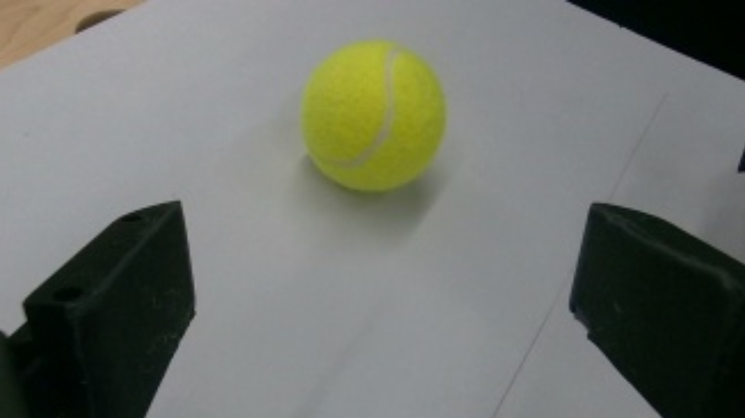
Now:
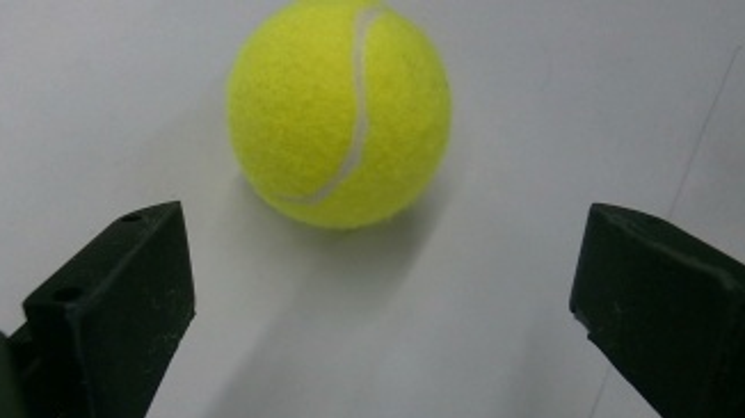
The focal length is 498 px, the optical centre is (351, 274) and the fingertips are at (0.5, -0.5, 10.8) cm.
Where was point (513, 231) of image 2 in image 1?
[494, 206]
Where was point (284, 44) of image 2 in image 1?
[343, 66]
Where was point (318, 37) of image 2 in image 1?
[364, 62]
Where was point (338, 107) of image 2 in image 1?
[376, 102]
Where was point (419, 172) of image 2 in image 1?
[425, 147]
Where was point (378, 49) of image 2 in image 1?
[400, 69]
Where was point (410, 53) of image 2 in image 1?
[419, 73]
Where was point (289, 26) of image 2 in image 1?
[346, 56]
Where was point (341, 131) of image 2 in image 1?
[377, 116]
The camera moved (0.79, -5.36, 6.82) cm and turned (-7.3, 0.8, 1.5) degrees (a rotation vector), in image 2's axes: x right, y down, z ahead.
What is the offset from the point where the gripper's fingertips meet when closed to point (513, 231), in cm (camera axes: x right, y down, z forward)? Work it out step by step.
In image 1: (494, 206)
Lens distortion: small
With the camera's turn undone = (494, 206) rotated by (7.3, -0.8, -1.5) degrees = (487, 137)
Parallax in y = 137 - 231 = -94 px
Pixels from centre = 137 - 274 = -137 px
Depth = (focal length · move down - pixels from centre · move ahead) / parallax = (498 · (-5.36) - (-137) · 6.82) / (-94) = (-2669.28 - (-934.34)) / (-94) = -1734.94 / (-94) = 18.5 cm
Right of the camera = (x - centre x) · depth / focal length = (513 - 351) · 18.5 / 498 = 6.0 cm
Down from the camera = (y - centre y) · depth / focal length = (231 - 274) · 18.5 / 498 = -1.6 cm
Offset = (right, down, depth) - fingertips = (6.0, -1.6, 18.5) - (0.5, -0.5, 10.8) = (5.5, -1.1, 7.7) cm
Between the fingers? no
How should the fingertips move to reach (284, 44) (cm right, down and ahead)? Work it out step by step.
In image 1: (343, 66)
Lens distortion: small
With the camera's turn undone = (343, 66) rotated by (7.3, -0.8, -1.5) degrees = (329, -13)
Parallax in y = -13 - 44 = -57 px
Pixels from centre = -13 - 274 = -287 px
Depth = (focal length · move down - pixels from centre · move ahead) / parallax = (498 · (-5.36) - (-287) · 6.82) / (-57) = (-2669.28 - (-1957.34)) / (-57) = -711.94 / (-57) = 12.5 cm
Right of the camera = (x - centre x) · depth / focal length = (284 - 351) · 12.5 / 498 = -1.7 cm
Down from the camera = (y - centre y) · depth / focal length = (44 - 274) · 12.5 / 498 = -5.8 cm
Offset = (right, down, depth) - fingertips = (-1.7, -5.8, 12.5) - (0.5, -0.5, 10.8) = (-2.2, -5.3, 1.7) cm
Between the fingers? no
